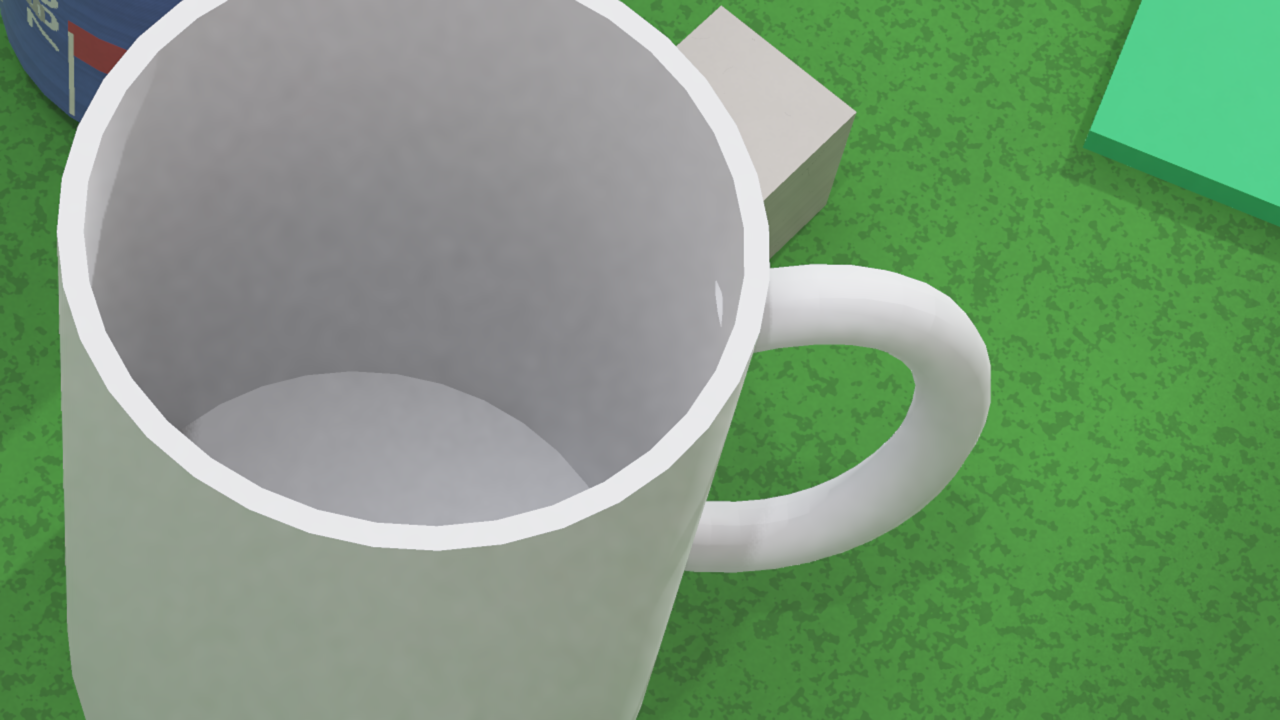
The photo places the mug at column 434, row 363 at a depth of 530 mm.
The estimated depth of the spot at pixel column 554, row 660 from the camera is 444 mm.
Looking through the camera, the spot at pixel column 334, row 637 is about 426 mm away.
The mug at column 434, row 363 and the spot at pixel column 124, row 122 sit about 106 mm from each other.
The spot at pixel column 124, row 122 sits 434 mm from the camera.
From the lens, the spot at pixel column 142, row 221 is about 461 mm away.
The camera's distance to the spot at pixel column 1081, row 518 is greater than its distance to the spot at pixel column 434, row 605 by 125 mm.
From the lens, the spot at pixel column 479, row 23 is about 454 mm away.
